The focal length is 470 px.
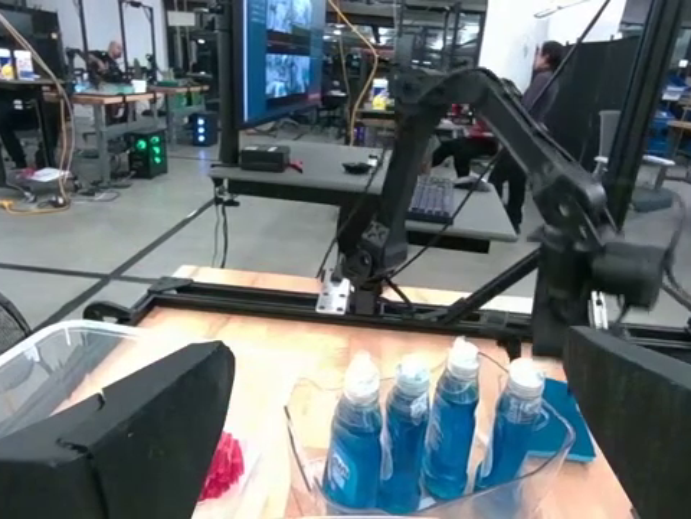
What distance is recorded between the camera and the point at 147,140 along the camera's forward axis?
4.77 meters

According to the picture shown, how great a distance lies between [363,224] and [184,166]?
489.8 centimetres

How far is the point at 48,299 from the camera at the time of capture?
248.8 cm

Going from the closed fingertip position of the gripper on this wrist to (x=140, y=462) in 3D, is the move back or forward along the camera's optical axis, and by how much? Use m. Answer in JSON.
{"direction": "back", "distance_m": 0.040}

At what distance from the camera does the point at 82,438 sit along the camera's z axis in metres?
0.06

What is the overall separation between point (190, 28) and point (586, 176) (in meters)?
5.33

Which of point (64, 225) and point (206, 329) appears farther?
point (64, 225)

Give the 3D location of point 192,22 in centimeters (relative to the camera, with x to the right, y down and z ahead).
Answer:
(-161.4, -249.5, 492.4)

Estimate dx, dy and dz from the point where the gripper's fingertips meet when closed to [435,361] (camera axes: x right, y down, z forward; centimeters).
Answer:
(12.7, 13.6, 60.4)

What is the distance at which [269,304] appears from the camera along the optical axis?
82.3 centimetres

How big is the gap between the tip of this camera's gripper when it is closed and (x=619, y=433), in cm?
4.8

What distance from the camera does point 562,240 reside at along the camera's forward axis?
530 mm

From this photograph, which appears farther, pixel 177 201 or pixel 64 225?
pixel 177 201

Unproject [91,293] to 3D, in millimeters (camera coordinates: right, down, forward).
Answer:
(-1387, 185, 2547)

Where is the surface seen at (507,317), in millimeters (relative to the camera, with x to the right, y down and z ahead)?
(291, 105, 830)

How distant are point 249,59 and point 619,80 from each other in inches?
133.06

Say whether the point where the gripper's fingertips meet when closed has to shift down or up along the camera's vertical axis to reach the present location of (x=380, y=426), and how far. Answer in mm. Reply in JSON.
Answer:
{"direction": "down", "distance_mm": 127}

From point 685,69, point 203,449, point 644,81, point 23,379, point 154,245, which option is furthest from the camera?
point 685,69

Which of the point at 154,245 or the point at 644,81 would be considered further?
the point at 154,245

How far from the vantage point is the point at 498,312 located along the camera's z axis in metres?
0.85

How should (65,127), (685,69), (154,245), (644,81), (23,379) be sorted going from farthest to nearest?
(685,69) → (65,127) → (154,245) → (644,81) → (23,379)

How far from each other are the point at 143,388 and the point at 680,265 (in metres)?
4.15

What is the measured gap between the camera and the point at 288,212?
3.87 meters

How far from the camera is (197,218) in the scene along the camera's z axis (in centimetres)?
372.5

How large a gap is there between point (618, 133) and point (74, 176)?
461.0 cm

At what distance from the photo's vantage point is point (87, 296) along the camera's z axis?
2.52 meters

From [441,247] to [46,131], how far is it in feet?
13.96
